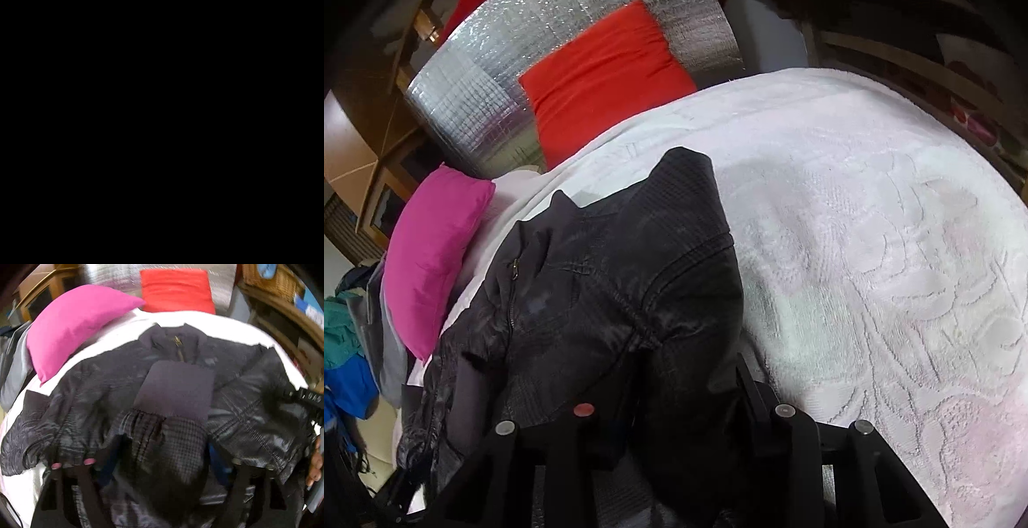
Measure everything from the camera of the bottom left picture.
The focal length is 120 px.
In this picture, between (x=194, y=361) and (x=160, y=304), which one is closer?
(x=194, y=361)

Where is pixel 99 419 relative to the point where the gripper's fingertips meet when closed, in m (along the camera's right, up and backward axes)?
(-0.088, 0.011, -0.028)

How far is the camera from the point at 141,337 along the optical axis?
0.915 feet

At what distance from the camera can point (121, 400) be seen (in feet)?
0.599

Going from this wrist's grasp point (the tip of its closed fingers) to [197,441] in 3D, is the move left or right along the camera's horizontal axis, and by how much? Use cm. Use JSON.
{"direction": "right", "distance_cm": 3.1}

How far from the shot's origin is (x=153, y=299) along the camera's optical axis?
47.3 cm

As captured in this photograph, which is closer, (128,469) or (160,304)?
(128,469)

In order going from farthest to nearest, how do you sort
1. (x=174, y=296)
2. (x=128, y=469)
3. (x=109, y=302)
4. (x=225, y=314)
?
(x=225, y=314) → (x=174, y=296) → (x=109, y=302) → (x=128, y=469)

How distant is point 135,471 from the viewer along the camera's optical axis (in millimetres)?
94

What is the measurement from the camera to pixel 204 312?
450 mm

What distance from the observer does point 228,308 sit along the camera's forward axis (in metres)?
0.640

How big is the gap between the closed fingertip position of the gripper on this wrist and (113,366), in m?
0.177

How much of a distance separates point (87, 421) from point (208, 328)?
42.9 centimetres

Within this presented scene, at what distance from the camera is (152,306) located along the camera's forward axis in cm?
48.2

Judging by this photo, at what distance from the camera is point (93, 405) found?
6.78 inches

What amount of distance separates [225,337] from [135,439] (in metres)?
0.392

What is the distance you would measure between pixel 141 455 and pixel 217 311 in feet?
3.250

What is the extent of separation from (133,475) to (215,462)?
68 mm

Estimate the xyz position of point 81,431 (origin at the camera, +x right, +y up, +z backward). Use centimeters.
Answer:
(-11.2, -4.0, -14.5)

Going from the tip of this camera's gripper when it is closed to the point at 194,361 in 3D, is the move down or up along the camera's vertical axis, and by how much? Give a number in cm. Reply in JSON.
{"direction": "up", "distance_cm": 11.6}

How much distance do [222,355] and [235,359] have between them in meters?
0.029

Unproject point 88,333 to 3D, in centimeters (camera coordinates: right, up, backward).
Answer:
(-20.8, 19.7, -26.3)

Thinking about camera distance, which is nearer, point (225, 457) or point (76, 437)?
point (225, 457)

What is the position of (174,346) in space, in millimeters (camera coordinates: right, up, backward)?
(28, 126, -255)

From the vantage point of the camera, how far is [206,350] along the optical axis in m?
0.245

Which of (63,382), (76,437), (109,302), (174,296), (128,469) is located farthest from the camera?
(174,296)

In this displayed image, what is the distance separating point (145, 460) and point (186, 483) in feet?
0.131
